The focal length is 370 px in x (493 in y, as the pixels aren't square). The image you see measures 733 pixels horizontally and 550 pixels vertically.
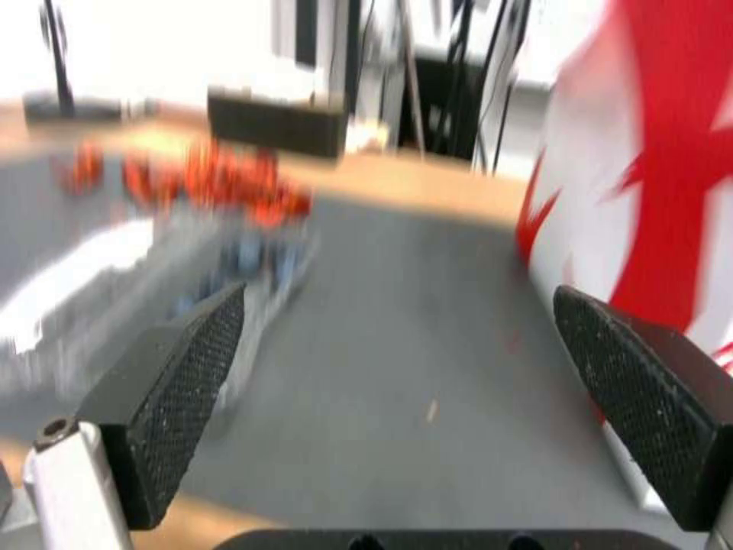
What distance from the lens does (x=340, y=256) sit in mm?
394

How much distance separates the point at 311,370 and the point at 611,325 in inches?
7.86

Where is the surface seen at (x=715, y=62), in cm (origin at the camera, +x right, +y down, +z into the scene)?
(16.5, -7.8, 17.4)

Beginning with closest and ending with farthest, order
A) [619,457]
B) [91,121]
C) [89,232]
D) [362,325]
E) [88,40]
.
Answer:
[619,457] → [362,325] → [89,232] → [91,121] → [88,40]

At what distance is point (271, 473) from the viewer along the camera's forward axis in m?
0.198

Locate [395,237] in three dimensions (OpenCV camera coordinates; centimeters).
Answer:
(3.4, -3.7, 44.6)

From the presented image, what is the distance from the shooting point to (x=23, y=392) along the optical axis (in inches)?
8.54

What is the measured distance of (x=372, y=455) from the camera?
0.213 m

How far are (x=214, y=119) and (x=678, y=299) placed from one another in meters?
0.655

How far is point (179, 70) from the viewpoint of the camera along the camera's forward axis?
2.449 feet

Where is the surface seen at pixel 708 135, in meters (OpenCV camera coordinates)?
(0.164, -0.052, 0.176)

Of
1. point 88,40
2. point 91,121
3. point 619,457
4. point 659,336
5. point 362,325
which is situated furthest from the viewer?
point 88,40

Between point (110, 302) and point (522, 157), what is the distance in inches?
112.61

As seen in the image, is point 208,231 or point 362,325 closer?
point 362,325

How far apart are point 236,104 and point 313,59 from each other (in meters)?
0.319

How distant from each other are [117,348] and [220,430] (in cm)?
9.9

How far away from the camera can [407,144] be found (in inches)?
109.93

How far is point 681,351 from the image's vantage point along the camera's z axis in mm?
81

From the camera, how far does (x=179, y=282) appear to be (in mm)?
320

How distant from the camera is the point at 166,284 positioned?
0.316m

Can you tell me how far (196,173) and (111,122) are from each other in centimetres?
37.1

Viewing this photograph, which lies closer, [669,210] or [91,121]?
[669,210]

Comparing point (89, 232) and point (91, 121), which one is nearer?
point (89, 232)
